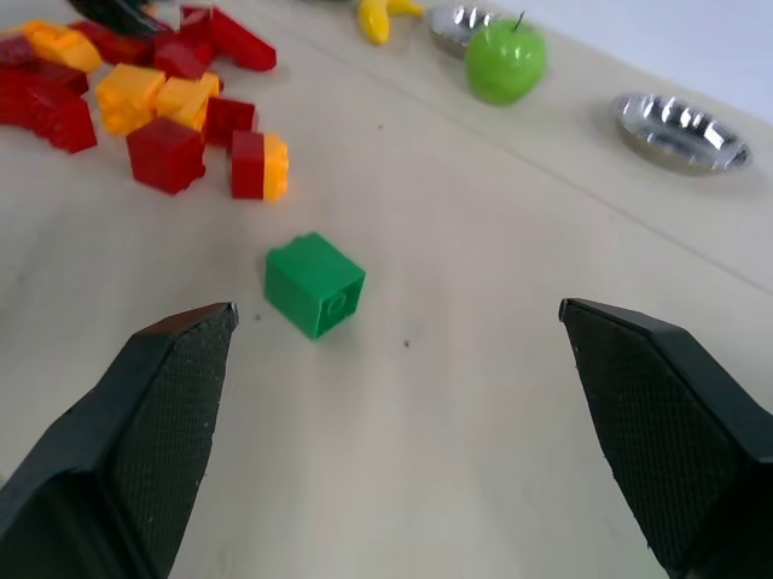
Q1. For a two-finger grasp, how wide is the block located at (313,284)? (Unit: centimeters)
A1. That'd be about 5.0 cm.

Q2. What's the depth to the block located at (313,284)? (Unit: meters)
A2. 0.224 m from the camera.

